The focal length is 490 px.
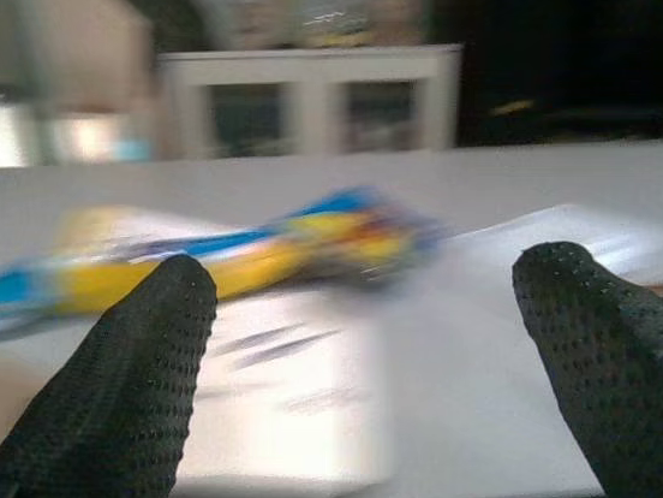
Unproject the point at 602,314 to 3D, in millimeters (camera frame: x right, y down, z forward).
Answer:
(40, 10, 73)

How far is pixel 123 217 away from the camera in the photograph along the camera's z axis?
0.41 metres

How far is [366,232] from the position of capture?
1.225 ft

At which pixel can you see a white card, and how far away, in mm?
(297,387), 230 mm

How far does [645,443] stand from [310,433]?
0.530ft

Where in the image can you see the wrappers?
[238,250]

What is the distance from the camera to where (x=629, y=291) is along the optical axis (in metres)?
0.07

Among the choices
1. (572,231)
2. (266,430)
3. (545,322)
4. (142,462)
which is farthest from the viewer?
(572,231)

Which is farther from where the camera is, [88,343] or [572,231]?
[572,231]

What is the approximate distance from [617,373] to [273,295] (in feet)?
0.78

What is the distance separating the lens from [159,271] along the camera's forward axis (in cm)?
8.9

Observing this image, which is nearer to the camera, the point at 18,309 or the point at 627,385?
the point at 627,385

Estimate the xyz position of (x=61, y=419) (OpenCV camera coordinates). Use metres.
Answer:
(-0.032, 0.020, 0.057)

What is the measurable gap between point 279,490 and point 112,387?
169 mm

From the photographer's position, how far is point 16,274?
0.33 metres

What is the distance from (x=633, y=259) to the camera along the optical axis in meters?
0.37

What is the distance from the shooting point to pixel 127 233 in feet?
1.29

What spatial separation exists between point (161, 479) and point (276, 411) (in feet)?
0.50

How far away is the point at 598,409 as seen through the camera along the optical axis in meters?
0.07
